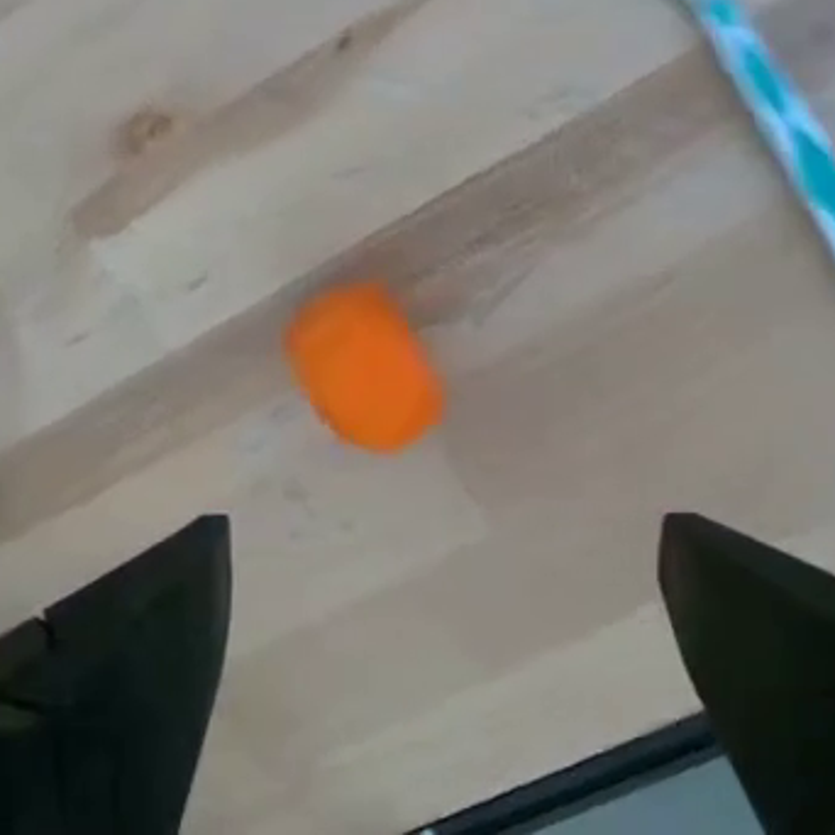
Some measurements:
how long is the thing, the small orange fruit
Answer in mm. Just the number.
Answer:
45
